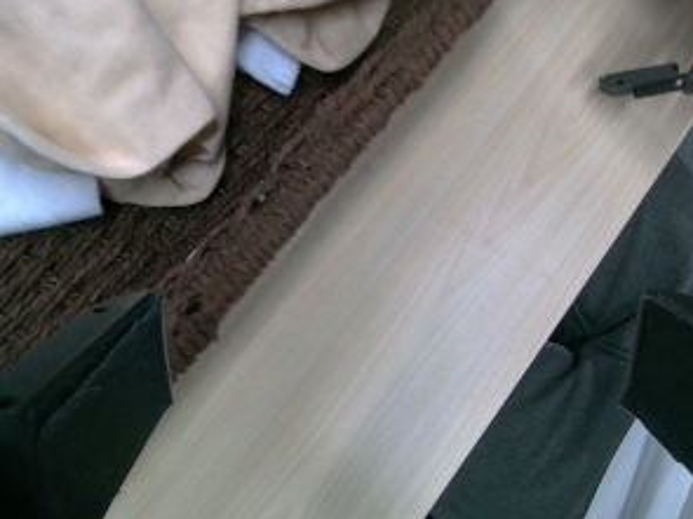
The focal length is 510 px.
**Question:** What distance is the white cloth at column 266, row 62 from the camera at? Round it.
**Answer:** approximately 23 centimetres

